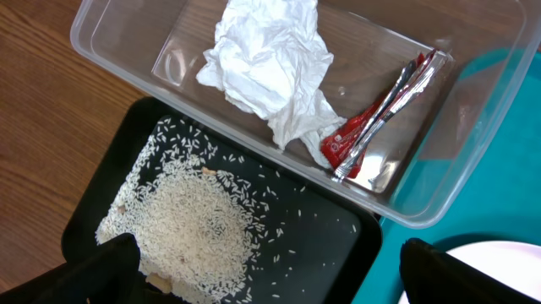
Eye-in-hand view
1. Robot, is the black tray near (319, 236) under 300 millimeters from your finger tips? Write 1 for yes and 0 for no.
1
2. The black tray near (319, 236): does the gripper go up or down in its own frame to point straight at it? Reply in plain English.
The gripper should go down.
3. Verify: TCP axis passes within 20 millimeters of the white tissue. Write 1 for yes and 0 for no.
0
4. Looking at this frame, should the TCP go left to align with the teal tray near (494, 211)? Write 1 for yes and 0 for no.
0
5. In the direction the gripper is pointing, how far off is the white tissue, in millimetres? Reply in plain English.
About 210 millimeters.
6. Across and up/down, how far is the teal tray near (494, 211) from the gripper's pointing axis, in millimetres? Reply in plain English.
It's 214 millimeters right and 92 millimeters down in the gripper's frame.
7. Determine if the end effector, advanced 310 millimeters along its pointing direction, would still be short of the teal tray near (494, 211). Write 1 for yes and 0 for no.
0
